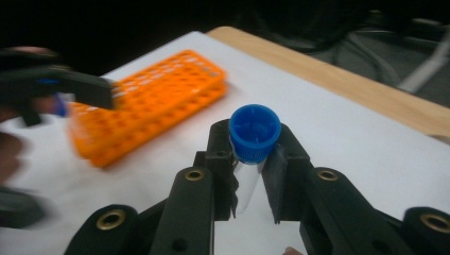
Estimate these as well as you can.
The physical length of the orange rack at column 169, row 90 comes to roughly 23.6 cm.
Comparing how far the blue cap at column 263, row 121 and the orange rack at column 169, row 90 are from the camera, the nearer is the blue cap.
The 3D distance between the orange rack at column 169, row 90 and the blue cap at column 263, row 121 comes to 30.1 cm.
